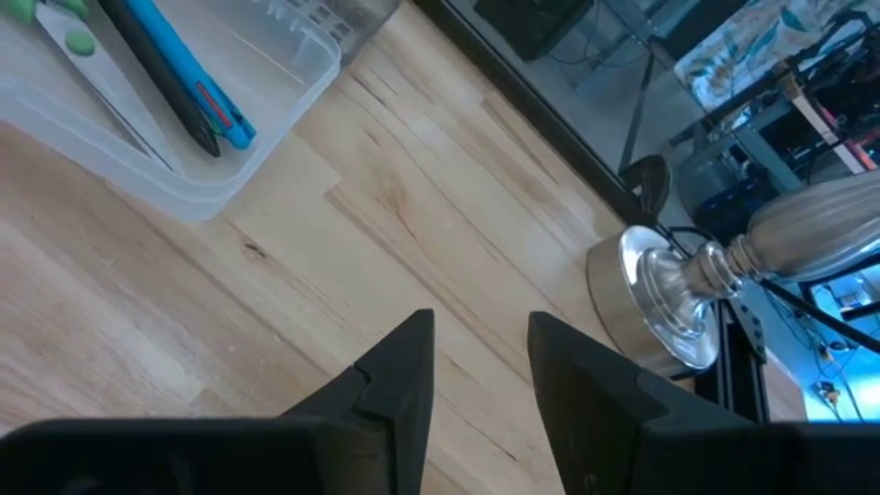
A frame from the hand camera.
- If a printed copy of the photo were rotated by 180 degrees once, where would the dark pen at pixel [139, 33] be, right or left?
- Right
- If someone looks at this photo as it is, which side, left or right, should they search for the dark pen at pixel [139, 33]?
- Left
